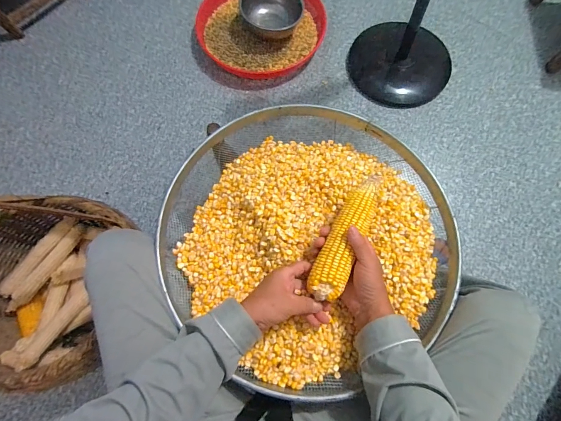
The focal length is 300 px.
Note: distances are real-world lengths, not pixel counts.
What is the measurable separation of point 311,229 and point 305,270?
0.081 metres

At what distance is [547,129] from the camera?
100.5 cm

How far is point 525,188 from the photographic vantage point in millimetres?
957

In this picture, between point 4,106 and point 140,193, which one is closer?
point 140,193

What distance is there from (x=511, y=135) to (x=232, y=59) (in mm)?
991

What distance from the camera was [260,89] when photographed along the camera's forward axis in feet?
3.568

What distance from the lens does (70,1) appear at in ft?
3.952

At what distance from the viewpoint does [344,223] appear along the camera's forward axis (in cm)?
46.4

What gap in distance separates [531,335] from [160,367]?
48.7 centimetres

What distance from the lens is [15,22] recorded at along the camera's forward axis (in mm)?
1129

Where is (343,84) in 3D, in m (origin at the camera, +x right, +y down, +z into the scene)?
(0.227, -0.454, 1.089)

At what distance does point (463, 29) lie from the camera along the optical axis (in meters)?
1.134

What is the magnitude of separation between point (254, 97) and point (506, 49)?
0.935 m

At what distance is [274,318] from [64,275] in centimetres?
59.0

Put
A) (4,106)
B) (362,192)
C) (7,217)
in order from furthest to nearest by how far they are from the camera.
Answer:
1. (4,106)
2. (7,217)
3. (362,192)

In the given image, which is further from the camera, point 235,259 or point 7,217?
point 7,217

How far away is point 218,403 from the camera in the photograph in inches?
17.12

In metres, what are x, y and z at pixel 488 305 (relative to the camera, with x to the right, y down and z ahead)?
(0.286, 0.130, 0.417)

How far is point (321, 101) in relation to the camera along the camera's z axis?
1.077 meters

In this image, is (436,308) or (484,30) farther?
(484,30)

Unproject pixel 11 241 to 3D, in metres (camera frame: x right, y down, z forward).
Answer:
(-0.629, 0.071, 0.709)

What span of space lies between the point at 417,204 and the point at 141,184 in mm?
821

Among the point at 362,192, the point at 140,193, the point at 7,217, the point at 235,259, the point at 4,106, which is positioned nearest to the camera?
the point at 362,192
